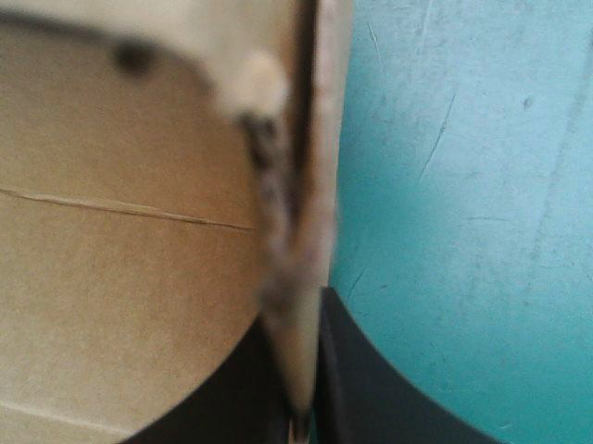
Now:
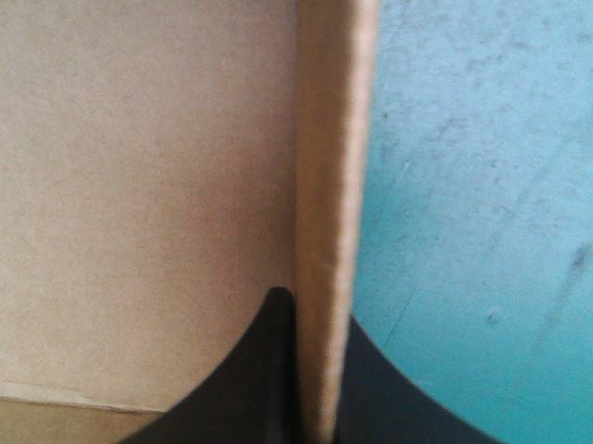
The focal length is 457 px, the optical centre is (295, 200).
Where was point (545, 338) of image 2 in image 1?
[578, 116]
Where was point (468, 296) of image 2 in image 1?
[504, 86]
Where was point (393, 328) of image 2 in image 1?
[441, 126]
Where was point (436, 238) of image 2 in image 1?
[470, 37]
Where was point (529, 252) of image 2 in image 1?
[552, 38]
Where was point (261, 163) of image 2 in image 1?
out of view
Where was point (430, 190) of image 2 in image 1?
out of view
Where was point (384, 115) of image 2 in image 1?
out of view
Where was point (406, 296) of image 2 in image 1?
[450, 95]
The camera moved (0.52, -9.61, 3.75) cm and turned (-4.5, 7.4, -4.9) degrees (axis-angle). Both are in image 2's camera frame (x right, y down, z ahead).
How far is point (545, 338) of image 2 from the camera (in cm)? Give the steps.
Match in image 1: (578, 116)
Lens distortion: small
Corrected for the turn = (578, 116) rotated by (4.5, -7.4, 4.9) degrees = (513, 106)
Disparity in y = 106 - 338 = -232 px
Pixels from centre = 106 - 200 = -94 px
Depth = (focal length * move down - pixels from centre * move ahead) / disparity = (457 * (-9.61) - (-94) * 3.75) / (-232) = (-4391.77 - (-352.5)) / (-232) = -4039.27 / (-232) = 17.4 cm
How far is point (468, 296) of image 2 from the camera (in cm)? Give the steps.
Match in image 1: (504, 86)
Lens distortion: small
Corrected for the turn = (504, 86) rotated by (4.5, -7.4, 4.9) degrees = (450, 69)
Disparity in y = 69 - 296 = -227 px
Pixels from centre = 69 - 200 = -131 px
Depth = (focal length * move down - pixels from centre * move ahead) / disparity = (457 * (-9.61) - (-131) * 3.75) / (-227) = (-4391.77 - (-491.25)) / (-227) = -3900.52 / (-227) = 17.2 cm
